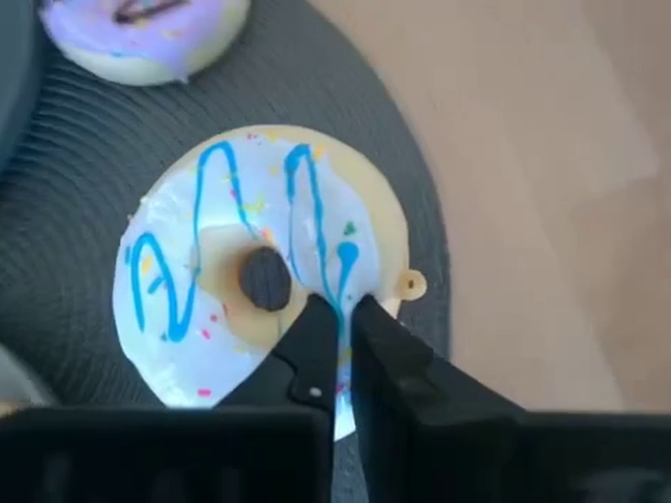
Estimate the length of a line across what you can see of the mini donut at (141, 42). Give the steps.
True span: about 6.5 cm
Edges: (55, 42), (231, 42)
Span in the image = 231 - 55 = 176 px
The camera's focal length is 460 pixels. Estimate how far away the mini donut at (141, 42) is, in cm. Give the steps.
Depth = focal length * true span / span in the image = 460 * 6.5 / 176 = 17.0 cm
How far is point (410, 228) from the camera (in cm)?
16.7
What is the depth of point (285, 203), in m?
0.111
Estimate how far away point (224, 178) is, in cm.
11.5
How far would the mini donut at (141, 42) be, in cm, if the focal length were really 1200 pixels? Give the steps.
Depth = focal length * true span / span in the image = 1200 * 6.5 / 176 = 44.3 cm
